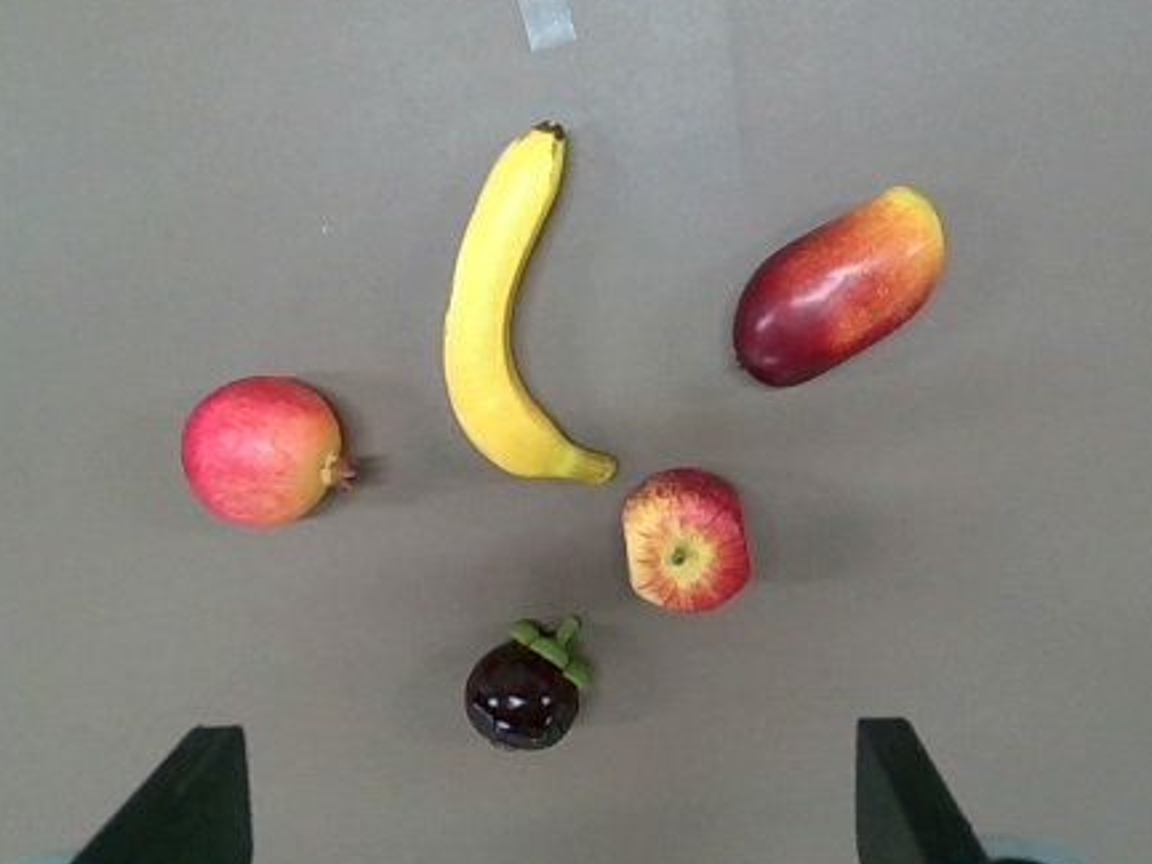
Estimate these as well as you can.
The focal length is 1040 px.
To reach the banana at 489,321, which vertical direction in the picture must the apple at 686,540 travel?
Up
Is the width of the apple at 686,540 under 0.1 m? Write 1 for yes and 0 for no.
1
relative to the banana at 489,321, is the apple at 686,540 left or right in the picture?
Right
